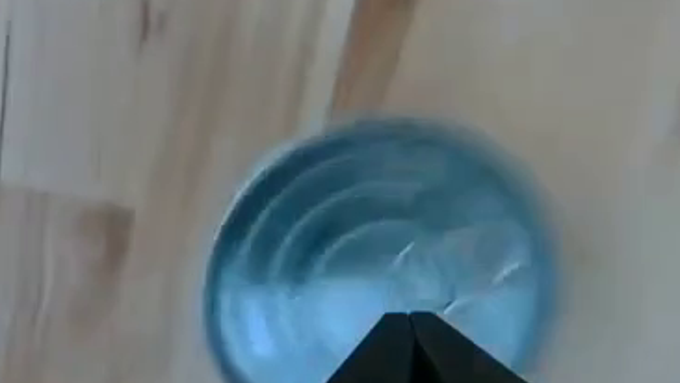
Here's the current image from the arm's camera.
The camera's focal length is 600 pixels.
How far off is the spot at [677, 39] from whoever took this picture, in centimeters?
About 17.4 cm
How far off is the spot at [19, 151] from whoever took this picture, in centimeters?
About 15.7 cm
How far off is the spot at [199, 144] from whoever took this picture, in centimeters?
About 16.2 cm
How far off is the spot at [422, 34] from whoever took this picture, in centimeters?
About 16.5 cm
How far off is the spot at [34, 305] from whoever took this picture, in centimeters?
About 16.4 cm
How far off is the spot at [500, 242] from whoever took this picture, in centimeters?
About 17.8 cm
